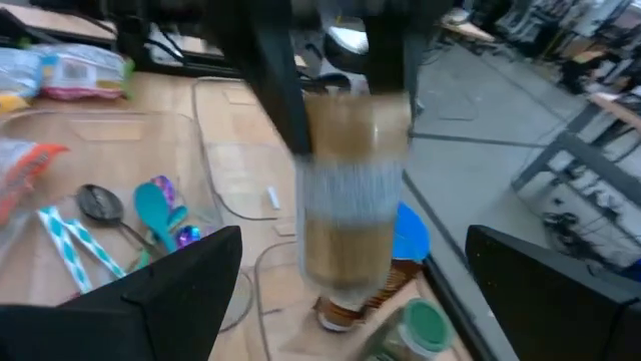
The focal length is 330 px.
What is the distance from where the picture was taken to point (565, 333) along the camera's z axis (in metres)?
0.069

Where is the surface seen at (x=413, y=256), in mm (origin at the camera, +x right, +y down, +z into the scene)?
(118, 93, 420)

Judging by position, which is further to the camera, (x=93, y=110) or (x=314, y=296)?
(x=93, y=110)

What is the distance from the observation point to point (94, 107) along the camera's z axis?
0.483 m

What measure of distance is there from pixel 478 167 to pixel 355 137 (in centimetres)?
262.5

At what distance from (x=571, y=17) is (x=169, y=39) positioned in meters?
5.646

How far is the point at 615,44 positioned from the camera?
397.8 cm

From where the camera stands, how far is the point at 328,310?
0.333m

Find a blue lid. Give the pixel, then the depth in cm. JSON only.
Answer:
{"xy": [411, 236], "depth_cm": 44.9}

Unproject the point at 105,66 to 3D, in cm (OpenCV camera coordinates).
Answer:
(-33.3, -18.1, 49.9)

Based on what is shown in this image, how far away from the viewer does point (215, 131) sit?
532mm

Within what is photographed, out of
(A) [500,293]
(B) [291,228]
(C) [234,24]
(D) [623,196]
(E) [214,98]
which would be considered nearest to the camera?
(A) [500,293]

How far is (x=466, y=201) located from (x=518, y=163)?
1025 mm

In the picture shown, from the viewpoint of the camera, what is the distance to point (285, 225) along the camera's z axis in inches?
17.29

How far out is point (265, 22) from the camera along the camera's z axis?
0.144 m

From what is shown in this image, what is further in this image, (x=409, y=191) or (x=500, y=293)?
(x=409, y=191)

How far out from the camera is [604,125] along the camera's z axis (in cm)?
226.9

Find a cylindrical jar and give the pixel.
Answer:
[350,201]

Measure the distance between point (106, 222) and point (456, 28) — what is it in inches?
110.83
